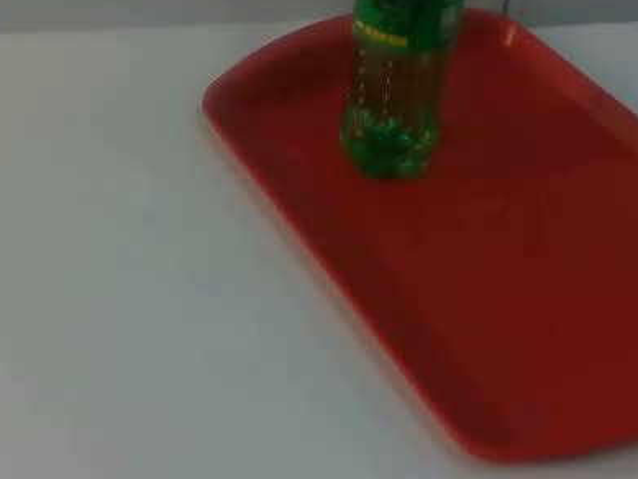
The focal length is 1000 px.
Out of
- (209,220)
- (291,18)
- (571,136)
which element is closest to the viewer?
(209,220)

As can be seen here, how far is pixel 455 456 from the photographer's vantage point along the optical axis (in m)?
0.492

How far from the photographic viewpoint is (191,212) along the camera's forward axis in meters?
0.613

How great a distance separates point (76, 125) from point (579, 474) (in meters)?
0.389

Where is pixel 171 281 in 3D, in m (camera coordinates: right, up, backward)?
(-0.084, -0.024, -0.568)

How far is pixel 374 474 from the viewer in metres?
0.480

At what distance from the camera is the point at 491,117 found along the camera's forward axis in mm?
701

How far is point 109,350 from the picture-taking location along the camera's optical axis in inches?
20.70

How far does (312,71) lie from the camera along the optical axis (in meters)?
0.713

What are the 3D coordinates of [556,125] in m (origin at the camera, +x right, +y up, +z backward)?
(0.159, 0.076, -0.699)

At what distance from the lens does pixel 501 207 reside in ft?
2.070

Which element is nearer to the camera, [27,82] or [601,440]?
[601,440]

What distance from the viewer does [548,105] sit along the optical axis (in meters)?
0.715

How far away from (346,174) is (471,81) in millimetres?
142

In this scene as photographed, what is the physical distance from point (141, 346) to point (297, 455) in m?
0.107

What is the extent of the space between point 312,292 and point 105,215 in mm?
138

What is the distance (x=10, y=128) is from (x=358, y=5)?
24.6cm

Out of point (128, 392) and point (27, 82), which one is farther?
point (27, 82)

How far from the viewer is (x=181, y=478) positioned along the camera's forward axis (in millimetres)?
470

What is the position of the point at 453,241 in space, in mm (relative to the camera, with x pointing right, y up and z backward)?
(80, -2, -605)

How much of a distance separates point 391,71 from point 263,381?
0.653 ft

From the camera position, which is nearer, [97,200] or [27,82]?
[97,200]

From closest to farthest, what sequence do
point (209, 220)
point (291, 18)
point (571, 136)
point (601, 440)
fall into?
point (601, 440)
point (209, 220)
point (571, 136)
point (291, 18)
